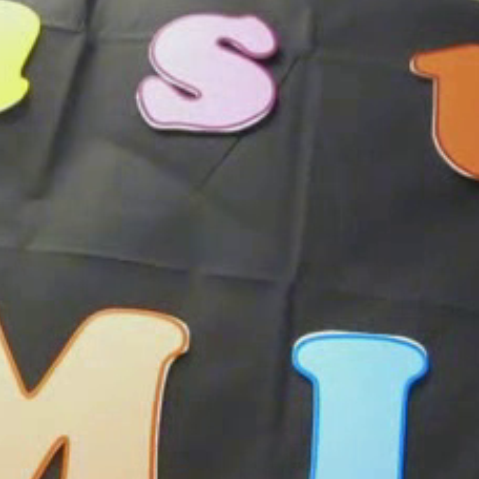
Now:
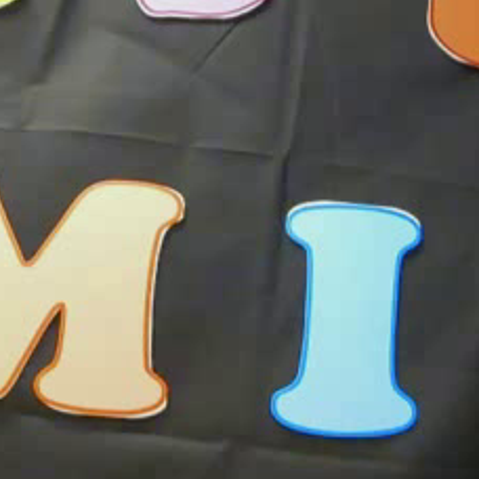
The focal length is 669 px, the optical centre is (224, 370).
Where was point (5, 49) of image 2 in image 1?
[5, 158]
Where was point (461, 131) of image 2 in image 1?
[465, 250]
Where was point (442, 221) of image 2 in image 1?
[448, 349]
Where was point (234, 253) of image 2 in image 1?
[239, 384]
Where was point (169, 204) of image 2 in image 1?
[173, 335]
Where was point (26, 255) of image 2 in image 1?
[28, 386]
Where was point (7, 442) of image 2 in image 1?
out of view
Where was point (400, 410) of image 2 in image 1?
out of view
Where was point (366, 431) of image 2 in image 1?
out of view
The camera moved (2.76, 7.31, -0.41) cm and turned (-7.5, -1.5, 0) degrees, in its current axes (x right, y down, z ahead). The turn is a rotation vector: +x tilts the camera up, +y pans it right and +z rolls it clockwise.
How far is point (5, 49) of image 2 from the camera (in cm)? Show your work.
Same point in image 1: (5, 158)
Lens distortion: too large to triangulate
Depth ≈ 77.9 cm
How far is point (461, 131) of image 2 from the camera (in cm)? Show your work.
Same point in image 1: (465, 250)
Lens distortion: too large to triangulate
Depth ≈ 79.9 cm
